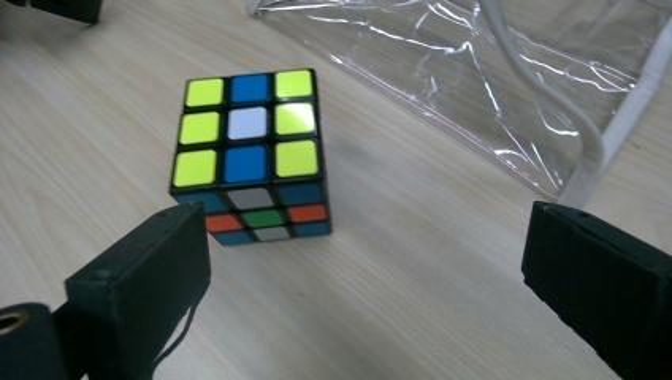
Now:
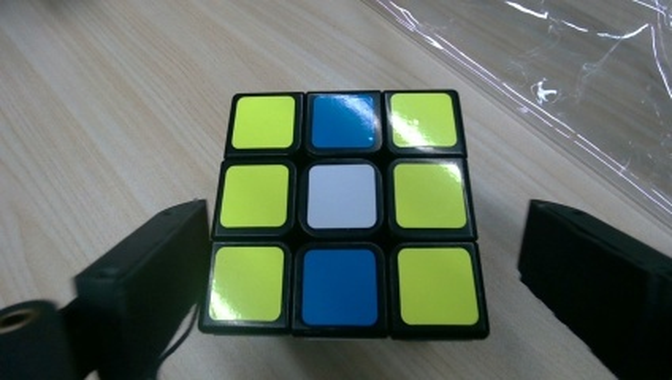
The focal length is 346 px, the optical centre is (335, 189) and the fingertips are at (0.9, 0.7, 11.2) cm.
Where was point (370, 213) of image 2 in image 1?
[262, 129]
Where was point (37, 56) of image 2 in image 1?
[42, 86]
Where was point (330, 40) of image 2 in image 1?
[262, 63]
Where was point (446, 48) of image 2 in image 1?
[345, 63]
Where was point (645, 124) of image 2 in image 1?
[479, 102]
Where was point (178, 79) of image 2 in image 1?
[152, 95]
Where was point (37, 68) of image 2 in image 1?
[43, 95]
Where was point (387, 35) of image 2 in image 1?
[302, 57]
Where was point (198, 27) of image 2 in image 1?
[166, 59]
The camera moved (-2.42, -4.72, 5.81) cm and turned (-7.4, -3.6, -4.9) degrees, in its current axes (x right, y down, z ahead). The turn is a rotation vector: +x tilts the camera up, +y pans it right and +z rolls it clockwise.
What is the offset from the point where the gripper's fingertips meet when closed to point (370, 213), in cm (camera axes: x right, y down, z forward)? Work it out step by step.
Match in image 1: (262, 129)
Lens distortion: small
Corrected for the turn = (262, 129) rotated by (7.4, 3.6, 4.9) degrees = (290, 77)
Disparity in y = 77 − 213 = -136 px
Pixels from centre = 77 − 189 = -112 px
Depth = (focal length × move down − pixels from centre × move ahead) ÷ disparity = (346 × (-4.72) − (-112) × 5.81) ÷ (-136) = (-1633.12 − (-650.72)) ÷ (-136) = -982.4 ÷ (-136) = 7.2 cm
Right of the camera = (x − centre x) × depth ÷ focal length = (370 − 335) × 7.2 ÷ 346 = 0.7 cm
Down from the camera = (y − centre y) × depth ÷ focal length = (213 − 189) × 7.2 ÷ 346 = 0.5 cm
Offset = (right, down, depth) − fingertips = (0.7, 0.5, 7.2) − (0.9, 0.7, 11.2) = (-0.2, -0.2, -4.0) cm
Is that point where the fingertips would close? maybe
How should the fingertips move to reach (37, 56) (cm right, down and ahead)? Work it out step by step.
Match in image 1: (42, 86)
Lens distortion: small
Corrected for the turn = (42, 86) rotated by (7.4, 3.6, 4.9) degrees = (75, 17)
Disparity in y = 17 − 56 = -39 px
Pixels from centre = 17 − 189 = -172 px
Depth = (focal length × move down − pixels from centre × move ahead) ÷ disparity = (346 × (-4.72) − (-172) × 5.81) ÷ (-39) = (-1633.12 − (-999.32)) ÷ (-39) = -633.8 ÷ (-39) = 16.3 cm
Right of the camera ≈ -14.2 cm
Down from the camera ≈ -6.3 cm
Offset = (right, down, depth) − fingertips = (-14.2, -6.3, 16.3) − (0.9, 0.7, 11.2) = (-15.1, -7.0, 5.1) cm
Is that point where the fingertips would close? no
